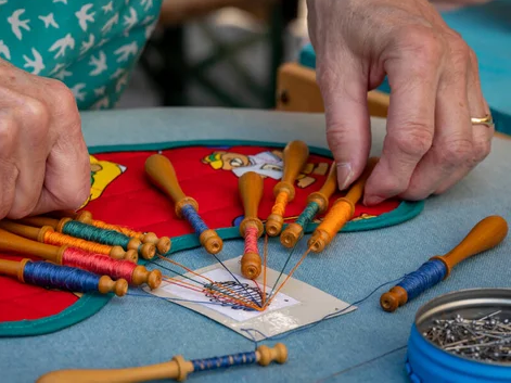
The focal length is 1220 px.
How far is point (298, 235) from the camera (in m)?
0.610
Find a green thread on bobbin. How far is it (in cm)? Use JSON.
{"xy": [96, 234], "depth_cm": 60.7}
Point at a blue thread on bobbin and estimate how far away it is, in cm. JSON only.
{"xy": [60, 277], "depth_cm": 56.5}
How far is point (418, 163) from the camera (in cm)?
67.0
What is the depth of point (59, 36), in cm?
77.7
